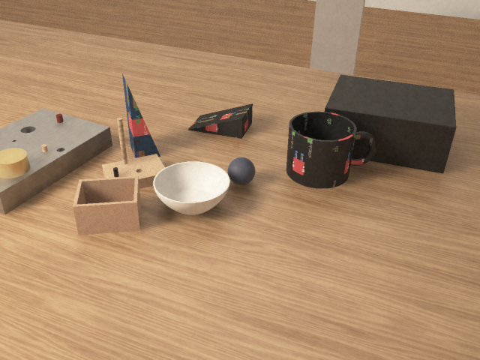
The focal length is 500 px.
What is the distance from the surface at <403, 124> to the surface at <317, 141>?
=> 14 cm
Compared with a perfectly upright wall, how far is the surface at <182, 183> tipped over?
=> 41°
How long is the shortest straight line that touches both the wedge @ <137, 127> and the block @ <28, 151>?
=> 3 cm
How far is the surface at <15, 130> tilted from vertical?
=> 90°
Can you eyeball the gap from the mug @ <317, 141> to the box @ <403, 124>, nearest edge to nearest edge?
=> 1 cm
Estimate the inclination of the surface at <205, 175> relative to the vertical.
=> 32°
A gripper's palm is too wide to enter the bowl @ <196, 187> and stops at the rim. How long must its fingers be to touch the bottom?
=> 3 cm
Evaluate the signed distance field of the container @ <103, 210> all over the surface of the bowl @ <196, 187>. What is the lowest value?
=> 2 cm
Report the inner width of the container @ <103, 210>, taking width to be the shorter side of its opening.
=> 5 cm
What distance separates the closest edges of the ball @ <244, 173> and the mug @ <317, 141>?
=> 5 cm
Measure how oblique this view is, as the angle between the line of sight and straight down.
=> 57°
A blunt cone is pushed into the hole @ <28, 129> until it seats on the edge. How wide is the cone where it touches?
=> 2 cm
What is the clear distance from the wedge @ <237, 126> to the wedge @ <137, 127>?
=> 6 cm
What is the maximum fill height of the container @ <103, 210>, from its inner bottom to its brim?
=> 4 cm
